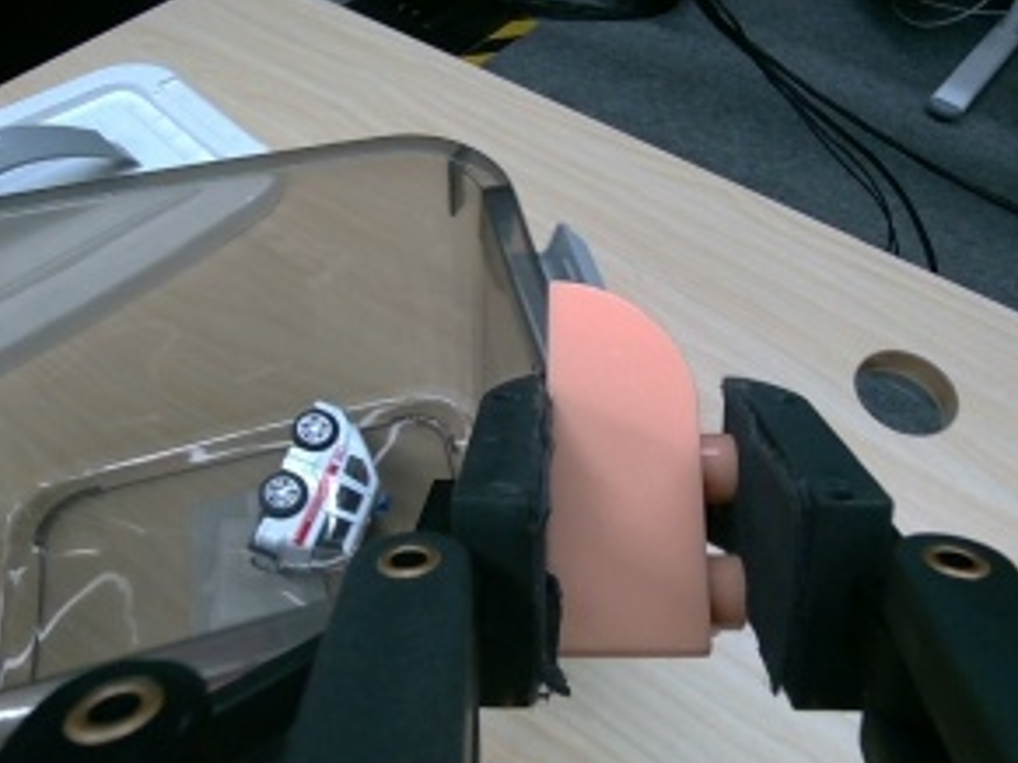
Comparing the pink rounded toy block located at (624, 477) and the small white toy car located at (313, 477), the smaller distance from the camera belongs to the pink rounded toy block.
The object referred to as the small white toy car located at (313, 477) is roughly 6 centimeters long.
Taking depth into account, the small white toy car located at (313, 477) and the pink rounded toy block located at (624, 477) are 21 centimeters apart.
The span of the small white toy car located at (313, 477) from edge to edge is 4 centimeters.
